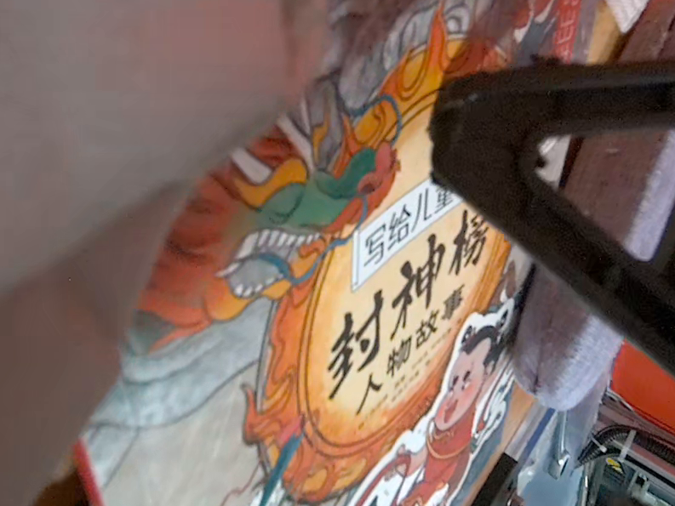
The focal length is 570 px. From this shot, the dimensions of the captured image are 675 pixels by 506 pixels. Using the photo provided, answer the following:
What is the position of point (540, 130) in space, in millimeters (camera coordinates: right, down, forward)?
(31, -18, 85)

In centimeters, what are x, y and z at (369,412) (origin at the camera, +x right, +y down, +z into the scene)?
(0.9, 3.9, 15.7)

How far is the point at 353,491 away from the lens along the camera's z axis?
16.7 cm

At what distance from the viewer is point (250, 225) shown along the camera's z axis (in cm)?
9.3

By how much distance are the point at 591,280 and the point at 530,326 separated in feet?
0.461

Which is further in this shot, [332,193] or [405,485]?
[405,485]

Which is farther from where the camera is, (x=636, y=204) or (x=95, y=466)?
(x=636, y=204)

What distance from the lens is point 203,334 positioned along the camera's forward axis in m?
0.095

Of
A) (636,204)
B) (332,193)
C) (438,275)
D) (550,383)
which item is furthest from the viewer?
(550,383)

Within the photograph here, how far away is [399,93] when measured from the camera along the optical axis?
11.1 centimetres

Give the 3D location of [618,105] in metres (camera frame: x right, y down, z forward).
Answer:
(0.042, -0.021, 0.083)

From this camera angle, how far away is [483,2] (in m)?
0.123

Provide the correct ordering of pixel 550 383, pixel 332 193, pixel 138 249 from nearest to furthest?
1. pixel 138 249
2. pixel 332 193
3. pixel 550 383

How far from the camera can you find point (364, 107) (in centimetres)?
10.5

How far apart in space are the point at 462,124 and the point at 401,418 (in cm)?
11.0

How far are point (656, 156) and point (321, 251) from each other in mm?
144

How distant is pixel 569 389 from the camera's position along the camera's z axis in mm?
226

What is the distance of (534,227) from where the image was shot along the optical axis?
0.089 metres

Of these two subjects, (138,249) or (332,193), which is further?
(332,193)

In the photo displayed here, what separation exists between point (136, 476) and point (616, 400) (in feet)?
1.986

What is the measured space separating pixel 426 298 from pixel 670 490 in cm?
55.2

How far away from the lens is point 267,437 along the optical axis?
4.80 inches
